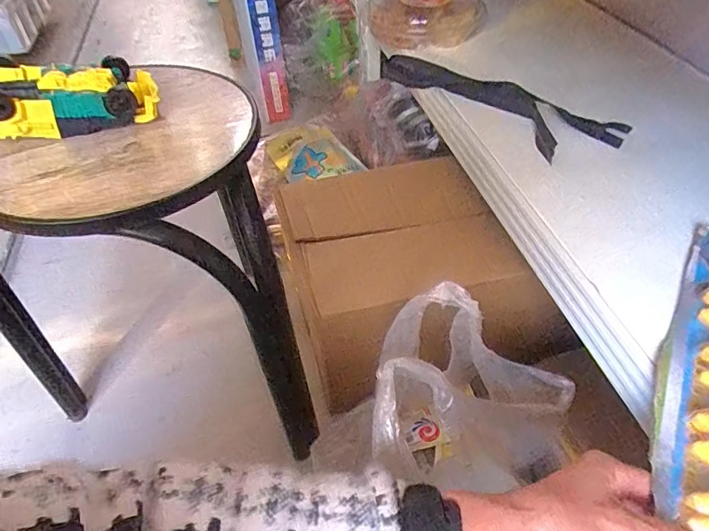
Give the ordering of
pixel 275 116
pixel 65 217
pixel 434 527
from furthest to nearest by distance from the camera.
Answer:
pixel 275 116
pixel 65 217
pixel 434 527

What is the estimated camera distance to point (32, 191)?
42.3 cm

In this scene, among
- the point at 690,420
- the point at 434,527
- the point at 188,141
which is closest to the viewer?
the point at 434,527

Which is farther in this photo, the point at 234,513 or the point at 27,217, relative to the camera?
the point at 27,217

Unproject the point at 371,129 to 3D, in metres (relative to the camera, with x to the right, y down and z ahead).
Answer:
(0.033, -0.260, 0.926)

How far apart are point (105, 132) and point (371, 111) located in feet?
1.722

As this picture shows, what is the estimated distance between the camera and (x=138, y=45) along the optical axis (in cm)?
179.9

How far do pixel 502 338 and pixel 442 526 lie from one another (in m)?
0.393

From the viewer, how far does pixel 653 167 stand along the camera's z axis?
0.562 metres

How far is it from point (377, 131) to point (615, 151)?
447 millimetres

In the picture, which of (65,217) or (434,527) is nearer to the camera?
(434,527)

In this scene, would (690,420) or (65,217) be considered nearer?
(690,420)

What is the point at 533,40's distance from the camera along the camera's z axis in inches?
33.13

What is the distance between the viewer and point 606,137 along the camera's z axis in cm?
58.7

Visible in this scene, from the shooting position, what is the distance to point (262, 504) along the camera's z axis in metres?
0.284

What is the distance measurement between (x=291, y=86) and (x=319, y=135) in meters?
0.352

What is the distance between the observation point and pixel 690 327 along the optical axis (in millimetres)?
402

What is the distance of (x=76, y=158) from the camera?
0.450m

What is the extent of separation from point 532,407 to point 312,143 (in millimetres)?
672

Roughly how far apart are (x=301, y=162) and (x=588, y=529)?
0.791m

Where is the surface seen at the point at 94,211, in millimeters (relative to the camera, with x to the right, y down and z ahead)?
(-213, -45, 397)

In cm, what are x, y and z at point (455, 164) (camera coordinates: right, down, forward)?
(15.1, -15.1, 72.4)

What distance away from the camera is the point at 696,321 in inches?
15.96
